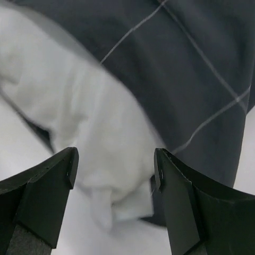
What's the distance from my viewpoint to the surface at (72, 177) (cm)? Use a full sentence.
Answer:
In this image, the depth of the surface at (72, 177) is roughly 14.4 centimeters.
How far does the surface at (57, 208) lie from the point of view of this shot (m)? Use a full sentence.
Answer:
The estimated depth of the surface at (57, 208) from the camera is 0.113 meters.
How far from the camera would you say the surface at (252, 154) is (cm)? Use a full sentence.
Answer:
Measured from the camera, the surface at (252, 154) is 36.3 centimeters away.
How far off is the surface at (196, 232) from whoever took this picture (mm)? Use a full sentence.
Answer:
Seen from the camera, the surface at (196, 232) lies at a depth of 70 millimeters.
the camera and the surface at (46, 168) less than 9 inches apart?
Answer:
yes
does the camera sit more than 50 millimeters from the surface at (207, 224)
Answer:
yes
